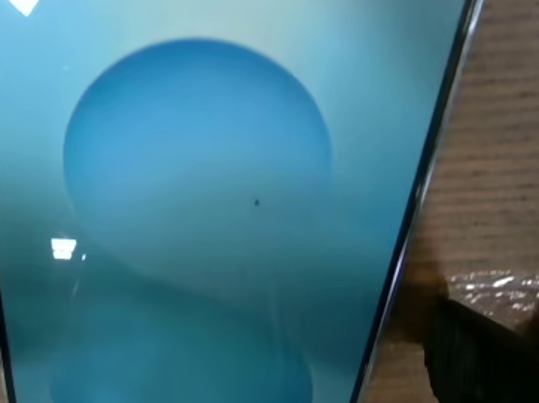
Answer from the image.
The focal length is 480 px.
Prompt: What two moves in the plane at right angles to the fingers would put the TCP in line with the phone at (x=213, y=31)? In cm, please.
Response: right 0.3 centimeters and up 5.7 centimeters

